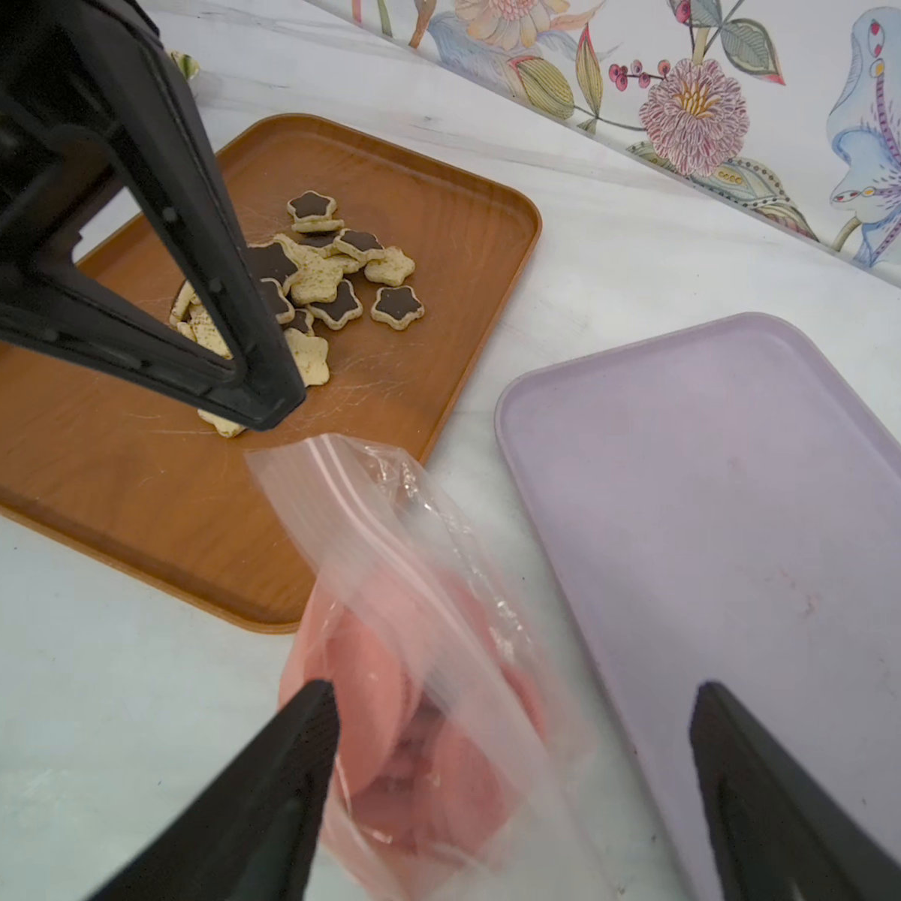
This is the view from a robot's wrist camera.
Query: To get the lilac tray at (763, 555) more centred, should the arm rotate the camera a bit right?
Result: Yes.
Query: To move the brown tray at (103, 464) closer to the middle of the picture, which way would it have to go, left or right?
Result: Right.
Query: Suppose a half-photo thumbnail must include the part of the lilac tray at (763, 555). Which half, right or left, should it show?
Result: Right.
